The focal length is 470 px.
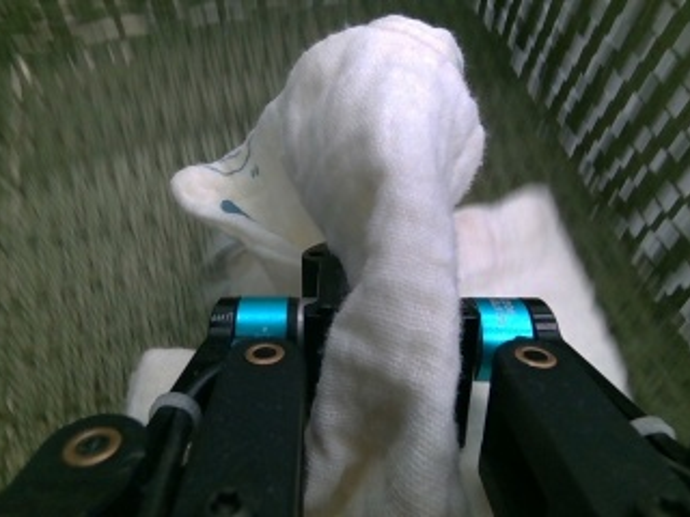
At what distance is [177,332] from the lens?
178 mm

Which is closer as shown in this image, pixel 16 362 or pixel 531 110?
pixel 16 362

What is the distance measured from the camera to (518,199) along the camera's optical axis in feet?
0.69

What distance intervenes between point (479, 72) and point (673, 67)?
96 mm

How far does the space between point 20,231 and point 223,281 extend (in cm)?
9.1

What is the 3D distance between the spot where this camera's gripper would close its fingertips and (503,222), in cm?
11.0

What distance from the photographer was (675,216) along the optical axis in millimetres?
174

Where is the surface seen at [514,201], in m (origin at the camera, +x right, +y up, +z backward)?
(0.074, 0.025, -0.208)

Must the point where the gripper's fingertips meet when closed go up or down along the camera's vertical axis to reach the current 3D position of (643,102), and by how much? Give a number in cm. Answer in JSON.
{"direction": "up", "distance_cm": 6.5}

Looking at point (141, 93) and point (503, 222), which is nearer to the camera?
point (503, 222)

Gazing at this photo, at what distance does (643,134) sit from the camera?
18.0cm

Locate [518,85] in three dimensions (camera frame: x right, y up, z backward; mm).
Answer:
(88, 88, -240)

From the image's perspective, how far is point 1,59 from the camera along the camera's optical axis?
0.732 feet

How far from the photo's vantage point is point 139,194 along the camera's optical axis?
0.20m

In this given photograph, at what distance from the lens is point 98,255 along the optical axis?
190 mm

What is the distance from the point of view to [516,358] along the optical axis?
74 mm

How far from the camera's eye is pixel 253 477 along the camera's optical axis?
0.165 ft

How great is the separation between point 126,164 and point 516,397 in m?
0.20

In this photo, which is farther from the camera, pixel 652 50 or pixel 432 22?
pixel 432 22

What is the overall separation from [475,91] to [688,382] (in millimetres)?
155

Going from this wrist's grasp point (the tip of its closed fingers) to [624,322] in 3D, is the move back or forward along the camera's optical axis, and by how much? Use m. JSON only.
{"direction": "forward", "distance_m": 0.071}

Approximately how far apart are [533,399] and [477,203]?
0.15 m

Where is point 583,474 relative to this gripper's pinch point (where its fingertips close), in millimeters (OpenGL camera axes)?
(21, -16, 62)

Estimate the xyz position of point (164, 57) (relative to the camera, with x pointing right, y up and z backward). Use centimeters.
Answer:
(-9.4, 10.5, -23.9)

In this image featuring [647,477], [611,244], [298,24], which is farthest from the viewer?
[298,24]

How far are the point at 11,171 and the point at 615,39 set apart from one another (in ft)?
0.85

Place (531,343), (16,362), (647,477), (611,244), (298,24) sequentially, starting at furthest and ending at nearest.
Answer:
1. (298,24)
2. (611,244)
3. (16,362)
4. (531,343)
5. (647,477)
